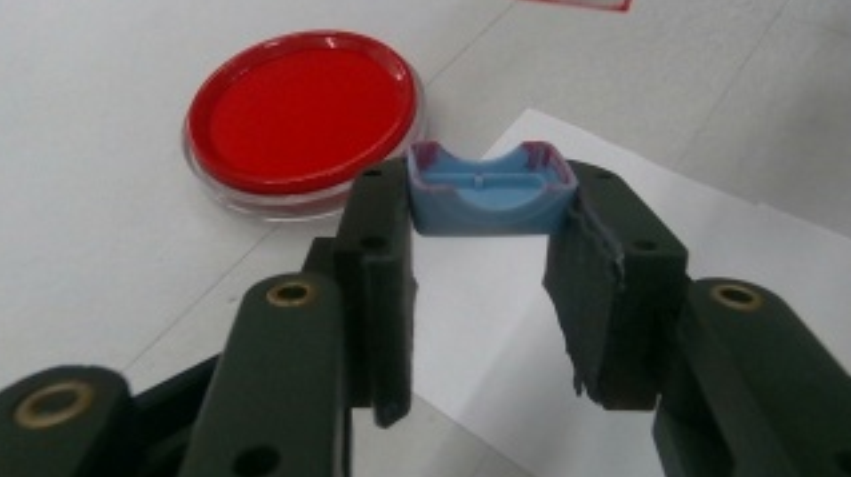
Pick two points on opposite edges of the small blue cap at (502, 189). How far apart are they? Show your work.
Real span: about 2.3 cm
Edges: (412, 189), (574, 189)
Span in the image = 574 - 412 = 162 px
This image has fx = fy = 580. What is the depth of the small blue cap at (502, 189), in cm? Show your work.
Distance = focal length * real span / span in the image = 580 * 2.3 / 162 = 8.2 cm
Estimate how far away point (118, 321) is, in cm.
16.4
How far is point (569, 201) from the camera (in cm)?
8.4
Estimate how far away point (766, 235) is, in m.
0.166
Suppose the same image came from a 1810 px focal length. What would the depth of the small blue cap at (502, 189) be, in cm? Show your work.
Distance = focal length * real span / span in the image = 1810 * 2.3 / 162 = 25.7 cm
